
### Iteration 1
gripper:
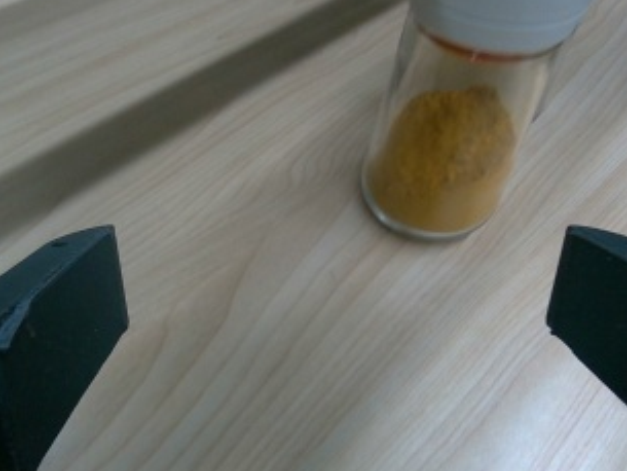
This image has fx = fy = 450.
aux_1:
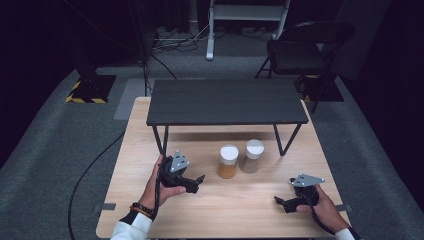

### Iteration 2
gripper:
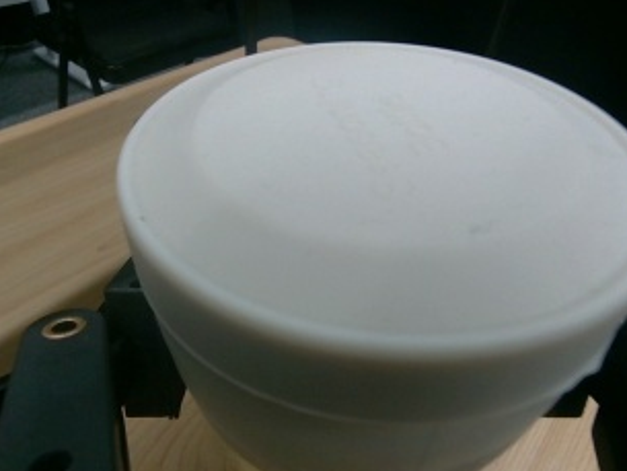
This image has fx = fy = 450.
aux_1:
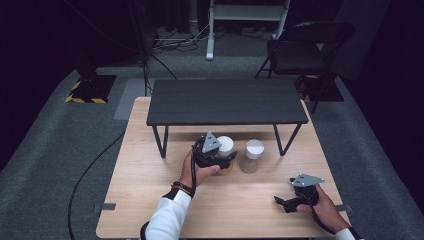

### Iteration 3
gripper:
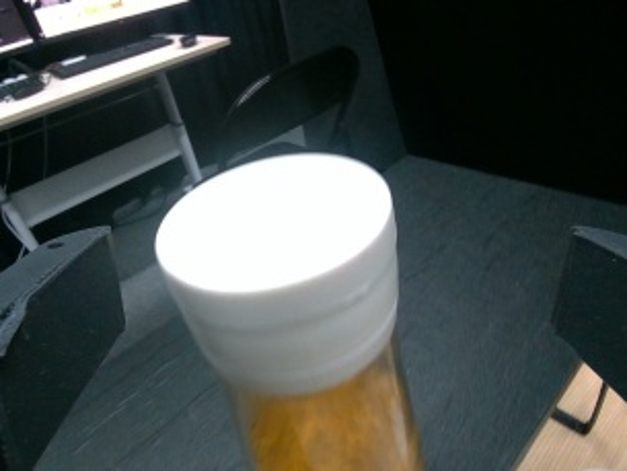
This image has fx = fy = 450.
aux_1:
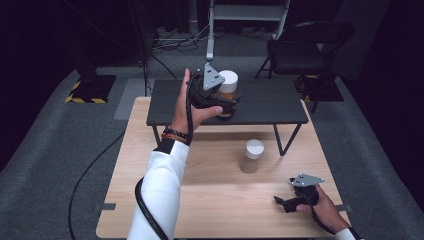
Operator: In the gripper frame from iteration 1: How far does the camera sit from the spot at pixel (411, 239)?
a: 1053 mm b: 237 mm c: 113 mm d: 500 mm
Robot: b
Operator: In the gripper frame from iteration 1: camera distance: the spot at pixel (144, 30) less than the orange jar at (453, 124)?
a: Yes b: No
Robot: b
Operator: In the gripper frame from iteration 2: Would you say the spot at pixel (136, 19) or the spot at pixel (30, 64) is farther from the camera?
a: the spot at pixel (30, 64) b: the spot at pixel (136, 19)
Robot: a
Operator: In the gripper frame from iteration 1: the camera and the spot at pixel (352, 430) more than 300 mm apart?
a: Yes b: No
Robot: b
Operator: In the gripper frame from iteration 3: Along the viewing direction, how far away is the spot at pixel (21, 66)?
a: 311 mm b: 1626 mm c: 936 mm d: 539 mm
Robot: b
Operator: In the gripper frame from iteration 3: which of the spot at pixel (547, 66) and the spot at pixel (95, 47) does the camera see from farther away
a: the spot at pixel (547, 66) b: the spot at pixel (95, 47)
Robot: b
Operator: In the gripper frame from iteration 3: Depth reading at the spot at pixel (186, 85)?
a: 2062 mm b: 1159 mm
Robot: a
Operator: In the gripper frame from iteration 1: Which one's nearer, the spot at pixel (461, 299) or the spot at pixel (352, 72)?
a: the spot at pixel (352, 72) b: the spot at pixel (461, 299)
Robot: b
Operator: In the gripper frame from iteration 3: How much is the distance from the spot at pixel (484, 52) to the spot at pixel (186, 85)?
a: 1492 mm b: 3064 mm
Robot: a
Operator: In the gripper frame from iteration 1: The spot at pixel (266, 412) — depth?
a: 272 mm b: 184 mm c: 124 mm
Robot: b
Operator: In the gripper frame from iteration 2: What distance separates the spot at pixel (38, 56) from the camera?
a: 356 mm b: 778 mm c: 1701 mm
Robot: c
